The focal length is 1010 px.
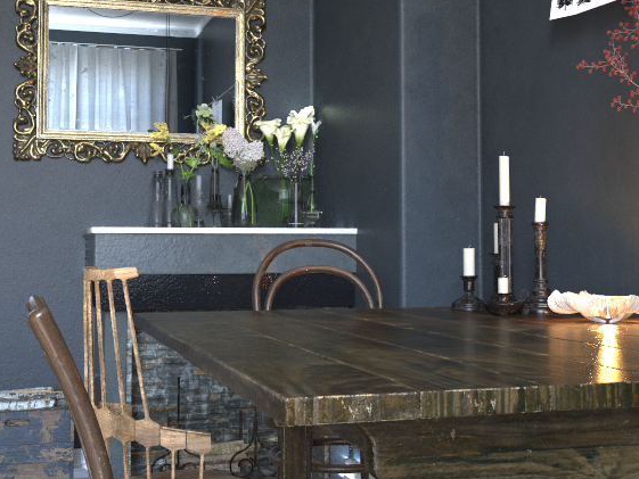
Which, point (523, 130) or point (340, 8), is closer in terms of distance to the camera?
point (523, 130)

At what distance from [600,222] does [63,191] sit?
2328 mm

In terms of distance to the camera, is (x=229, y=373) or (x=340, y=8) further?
(x=340, y=8)

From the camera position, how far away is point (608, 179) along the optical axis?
2.74 metres

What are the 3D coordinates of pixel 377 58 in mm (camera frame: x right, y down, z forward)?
(213, -664, 3672)

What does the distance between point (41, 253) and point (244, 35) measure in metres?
1.26

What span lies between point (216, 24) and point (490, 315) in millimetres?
2380

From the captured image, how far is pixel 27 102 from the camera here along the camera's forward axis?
4.12m

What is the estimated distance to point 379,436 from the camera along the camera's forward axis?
1.30 m

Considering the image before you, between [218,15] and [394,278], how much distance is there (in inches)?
61.7

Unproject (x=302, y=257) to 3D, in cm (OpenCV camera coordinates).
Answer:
(-6, 7, 385)

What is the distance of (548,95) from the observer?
3056 millimetres

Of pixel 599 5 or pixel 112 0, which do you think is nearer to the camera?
pixel 599 5

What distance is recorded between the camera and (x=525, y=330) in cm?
198

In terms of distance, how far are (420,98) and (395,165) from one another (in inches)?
9.8

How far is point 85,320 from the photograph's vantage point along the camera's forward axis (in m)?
2.11

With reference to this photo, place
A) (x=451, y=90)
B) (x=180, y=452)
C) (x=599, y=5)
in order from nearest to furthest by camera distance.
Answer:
1. (x=599, y=5)
2. (x=451, y=90)
3. (x=180, y=452)

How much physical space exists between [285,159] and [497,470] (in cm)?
321

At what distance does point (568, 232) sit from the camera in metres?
2.95

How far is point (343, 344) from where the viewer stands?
1711mm

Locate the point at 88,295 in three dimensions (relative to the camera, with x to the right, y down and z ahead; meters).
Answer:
(-0.47, 0.11, 2.07)

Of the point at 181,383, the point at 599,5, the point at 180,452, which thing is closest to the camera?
the point at 599,5

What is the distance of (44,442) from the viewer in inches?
142
